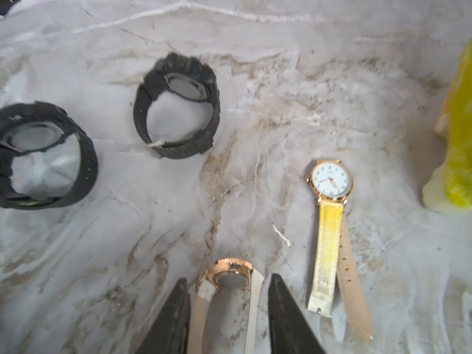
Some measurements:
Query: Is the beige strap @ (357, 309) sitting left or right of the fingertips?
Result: Right.
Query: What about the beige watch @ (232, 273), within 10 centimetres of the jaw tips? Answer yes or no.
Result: Yes.
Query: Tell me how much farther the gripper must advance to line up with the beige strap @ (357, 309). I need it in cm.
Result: ~2.7 centimetres.
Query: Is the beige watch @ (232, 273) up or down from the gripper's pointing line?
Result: Down.
